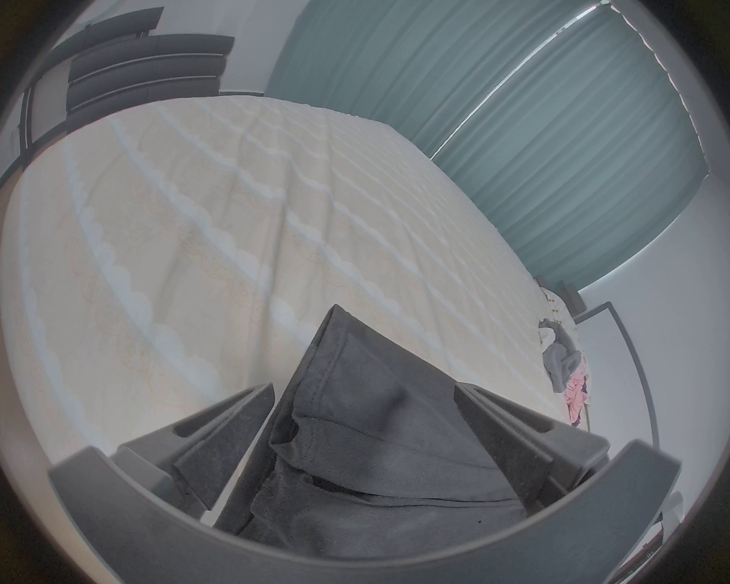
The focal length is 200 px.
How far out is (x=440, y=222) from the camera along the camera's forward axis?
16.49 inches

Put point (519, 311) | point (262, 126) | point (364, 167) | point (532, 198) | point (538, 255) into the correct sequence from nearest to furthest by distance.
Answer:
point (262, 126) < point (364, 167) < point (519, 311) < point (532, 198) < point (538, 255)

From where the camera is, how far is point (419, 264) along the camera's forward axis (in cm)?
27.3

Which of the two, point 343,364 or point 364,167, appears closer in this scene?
point 343,364

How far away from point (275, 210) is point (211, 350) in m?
0.139

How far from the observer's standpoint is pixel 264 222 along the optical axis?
161 millimetres

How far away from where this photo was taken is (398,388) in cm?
14.7

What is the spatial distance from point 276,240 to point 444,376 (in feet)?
0.678

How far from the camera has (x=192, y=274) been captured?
0.108 metres

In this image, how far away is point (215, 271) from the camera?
4.70 inches

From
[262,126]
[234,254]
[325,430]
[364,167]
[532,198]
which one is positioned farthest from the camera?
[532,198]

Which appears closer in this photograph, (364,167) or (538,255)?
(364,167)

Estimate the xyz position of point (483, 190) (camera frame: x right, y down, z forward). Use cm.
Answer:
(87.2, -74.3, 121.1)

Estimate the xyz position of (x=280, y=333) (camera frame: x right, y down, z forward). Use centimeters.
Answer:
(-5.8, 2.8, 12.8)

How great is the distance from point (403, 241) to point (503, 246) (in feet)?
2.839

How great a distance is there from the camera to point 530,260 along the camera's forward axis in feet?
4.484

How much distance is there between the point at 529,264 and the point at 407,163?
60.07 inches

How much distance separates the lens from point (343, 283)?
0.180 m

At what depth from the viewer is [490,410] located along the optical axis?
6.3 cm

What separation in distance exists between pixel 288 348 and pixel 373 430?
0.083m

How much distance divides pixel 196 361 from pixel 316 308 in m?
0.092

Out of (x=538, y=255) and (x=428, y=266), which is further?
(x=538, y=255)

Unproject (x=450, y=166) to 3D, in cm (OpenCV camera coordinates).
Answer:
(62.3, -90.8, 121.2)
